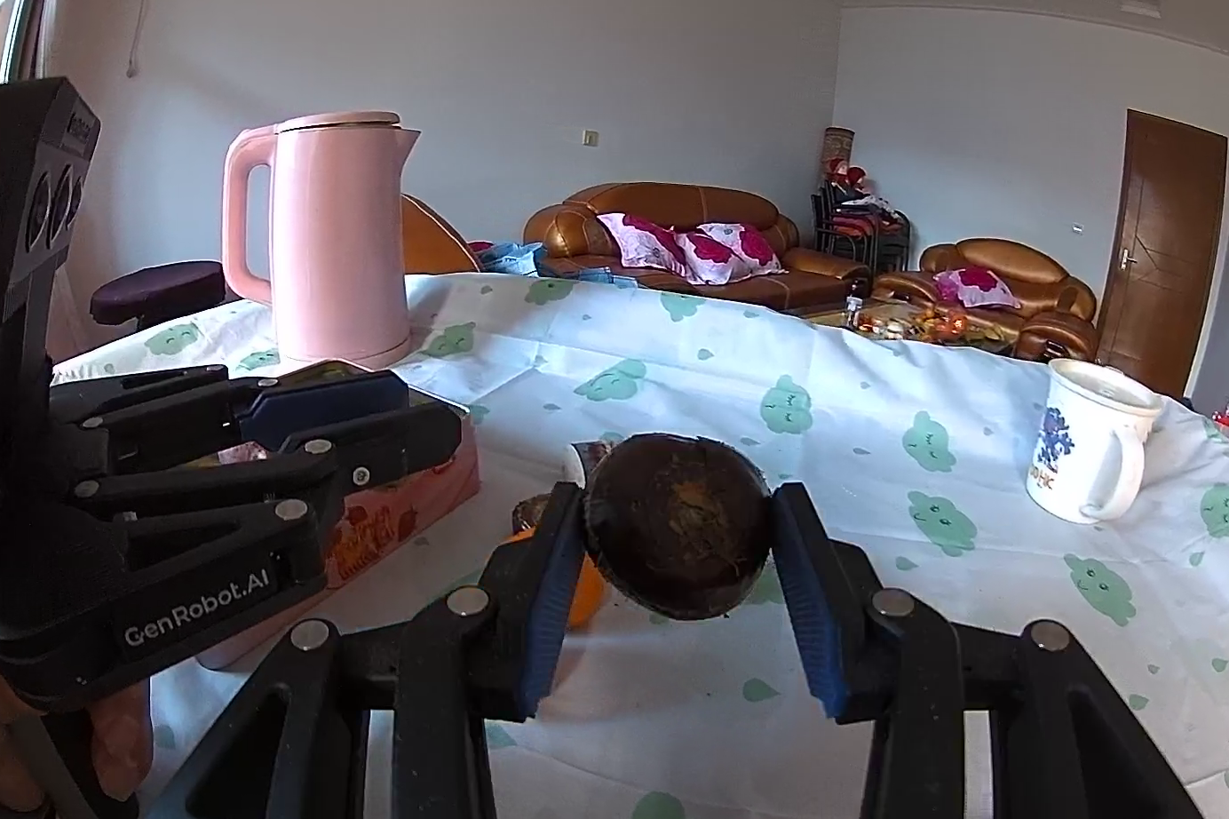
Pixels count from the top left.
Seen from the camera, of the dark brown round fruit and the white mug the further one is the white mug.
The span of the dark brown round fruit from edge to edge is 3.8 cm.
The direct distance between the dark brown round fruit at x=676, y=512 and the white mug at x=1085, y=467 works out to 33.2 cm.
